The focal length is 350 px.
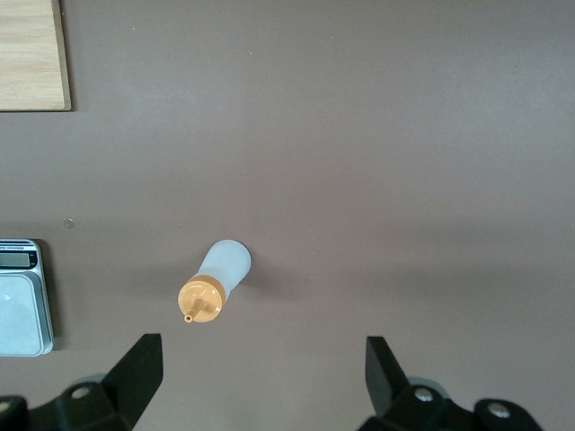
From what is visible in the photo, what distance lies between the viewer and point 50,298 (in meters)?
0.593

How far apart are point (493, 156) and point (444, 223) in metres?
0.119

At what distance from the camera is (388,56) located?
489 millimetres

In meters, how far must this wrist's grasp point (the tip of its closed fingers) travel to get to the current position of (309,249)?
0.389

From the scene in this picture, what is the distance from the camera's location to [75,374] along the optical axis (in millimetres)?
621

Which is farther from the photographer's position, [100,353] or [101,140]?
[100,353]

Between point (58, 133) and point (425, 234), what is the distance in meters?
0.590

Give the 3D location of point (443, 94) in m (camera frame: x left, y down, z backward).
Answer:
(-0.220, -0.175, -0.494)

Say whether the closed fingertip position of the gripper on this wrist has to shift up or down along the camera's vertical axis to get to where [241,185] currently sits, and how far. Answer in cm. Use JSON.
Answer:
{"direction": "up", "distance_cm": 10.8}

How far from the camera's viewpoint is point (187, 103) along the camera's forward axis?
516 millimetres

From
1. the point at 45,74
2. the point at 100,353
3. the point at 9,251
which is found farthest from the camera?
the point at 100,353

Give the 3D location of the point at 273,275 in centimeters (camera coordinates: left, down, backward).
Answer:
(2.6, 9.4, -56.2)

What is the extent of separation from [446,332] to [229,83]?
0.521 m

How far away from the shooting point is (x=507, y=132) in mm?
500

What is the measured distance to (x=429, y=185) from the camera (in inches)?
20.49

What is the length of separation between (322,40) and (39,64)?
417mm

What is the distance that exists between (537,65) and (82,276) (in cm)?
76.9

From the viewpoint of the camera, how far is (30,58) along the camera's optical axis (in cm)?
50.6

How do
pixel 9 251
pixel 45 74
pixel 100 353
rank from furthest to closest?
pixel 100 353 → pixel 9 251 → pixel 45 74

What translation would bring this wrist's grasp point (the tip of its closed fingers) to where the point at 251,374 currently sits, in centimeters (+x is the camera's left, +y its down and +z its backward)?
(5.6, 21.5, -43.7)

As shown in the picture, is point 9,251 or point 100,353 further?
point 100,353

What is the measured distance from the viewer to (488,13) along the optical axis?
47.2 cm

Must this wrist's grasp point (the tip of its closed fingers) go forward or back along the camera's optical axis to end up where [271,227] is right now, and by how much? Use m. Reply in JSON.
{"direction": "forward", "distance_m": 0.383}

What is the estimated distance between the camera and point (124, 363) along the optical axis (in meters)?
0.123

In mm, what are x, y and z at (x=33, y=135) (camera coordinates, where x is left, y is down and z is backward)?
(401, -128, -539)

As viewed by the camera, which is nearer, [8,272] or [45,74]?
[45,74]

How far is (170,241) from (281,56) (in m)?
0.331
